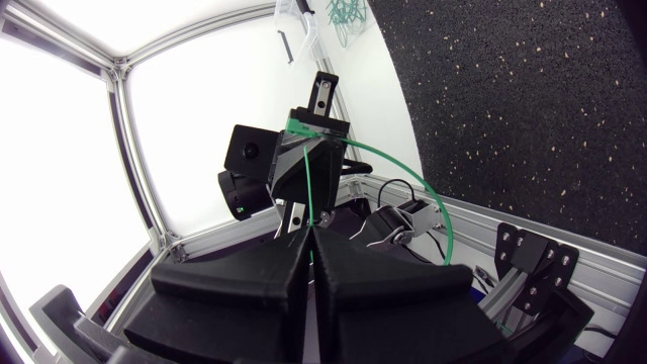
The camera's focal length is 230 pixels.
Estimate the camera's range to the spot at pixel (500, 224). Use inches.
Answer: Around 10.3 in.
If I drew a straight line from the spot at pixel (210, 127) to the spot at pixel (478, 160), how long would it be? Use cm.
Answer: Around 75.4 cm.
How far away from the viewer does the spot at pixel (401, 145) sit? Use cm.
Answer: Around 54.4 cm.
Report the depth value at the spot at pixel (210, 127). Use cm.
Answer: Around 71.6 cm.
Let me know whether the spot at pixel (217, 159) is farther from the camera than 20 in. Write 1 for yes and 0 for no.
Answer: 1
